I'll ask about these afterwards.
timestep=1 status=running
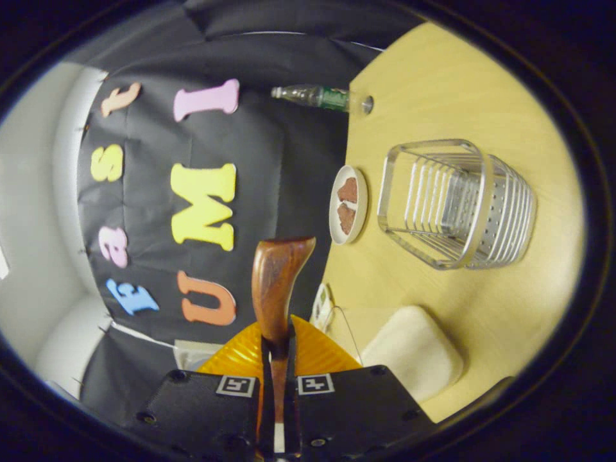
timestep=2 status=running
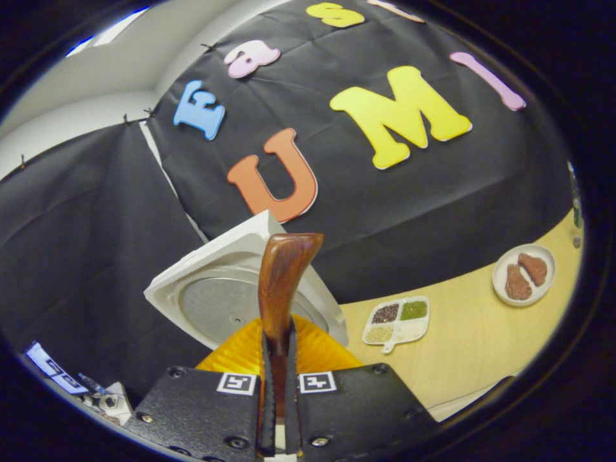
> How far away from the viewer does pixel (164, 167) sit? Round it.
I'd estimate 73 cm.
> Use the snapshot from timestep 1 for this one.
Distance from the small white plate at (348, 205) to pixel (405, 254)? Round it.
I'd say 28 cm.
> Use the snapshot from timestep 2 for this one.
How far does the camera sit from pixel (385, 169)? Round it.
I'd say 54 cm.
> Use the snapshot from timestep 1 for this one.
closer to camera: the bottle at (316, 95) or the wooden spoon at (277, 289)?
That would be the wooden spoon.
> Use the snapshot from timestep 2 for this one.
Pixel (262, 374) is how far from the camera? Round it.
7 cm or so.
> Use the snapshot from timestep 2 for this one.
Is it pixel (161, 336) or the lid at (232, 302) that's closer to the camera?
The lid at (232, 302), I think.
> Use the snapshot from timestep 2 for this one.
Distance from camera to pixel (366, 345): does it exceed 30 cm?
Yes
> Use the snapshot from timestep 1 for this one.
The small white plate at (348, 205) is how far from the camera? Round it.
Looks like 53 cm.
